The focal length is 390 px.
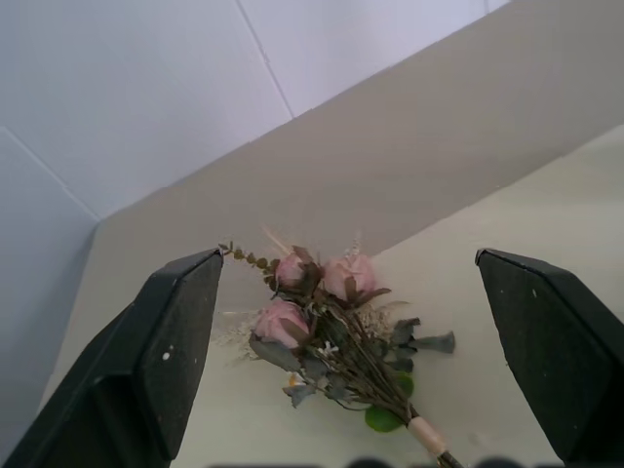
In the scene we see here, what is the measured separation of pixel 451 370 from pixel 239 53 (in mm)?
560

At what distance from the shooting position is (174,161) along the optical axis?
0.69 metres

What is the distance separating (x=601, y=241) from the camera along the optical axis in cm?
29.7

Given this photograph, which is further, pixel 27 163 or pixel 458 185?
pixel 27 163

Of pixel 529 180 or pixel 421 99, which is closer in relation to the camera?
pixel 529 180

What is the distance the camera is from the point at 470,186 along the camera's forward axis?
1.311ft

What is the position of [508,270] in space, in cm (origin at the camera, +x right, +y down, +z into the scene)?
(4.4, 0.8, 8.6)

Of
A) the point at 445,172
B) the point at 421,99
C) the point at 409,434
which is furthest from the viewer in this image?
the point at 421,99

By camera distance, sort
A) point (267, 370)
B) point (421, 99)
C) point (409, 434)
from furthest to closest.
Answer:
point (421, 99)
point (267, 370)
point (409, 434)

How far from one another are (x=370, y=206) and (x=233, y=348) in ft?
0.70

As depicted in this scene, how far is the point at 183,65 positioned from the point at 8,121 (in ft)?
0.93

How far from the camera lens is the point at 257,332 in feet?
0.97

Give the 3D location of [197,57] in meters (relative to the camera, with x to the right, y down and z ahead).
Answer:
(-0.180, -0.283, 0.600)

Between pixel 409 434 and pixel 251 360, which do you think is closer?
pixel 409 434

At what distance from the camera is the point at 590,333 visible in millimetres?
64

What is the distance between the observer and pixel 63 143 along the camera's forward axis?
626mm

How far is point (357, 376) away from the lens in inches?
10.92

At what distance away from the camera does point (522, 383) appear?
0.09 metres

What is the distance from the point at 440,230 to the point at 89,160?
0.59 m

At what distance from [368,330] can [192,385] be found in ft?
0.77

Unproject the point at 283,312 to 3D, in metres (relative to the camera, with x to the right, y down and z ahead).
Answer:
(-0.022, 0.057, 0.292)

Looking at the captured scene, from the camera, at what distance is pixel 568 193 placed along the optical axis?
1.125 ft

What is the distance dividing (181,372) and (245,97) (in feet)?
2.11
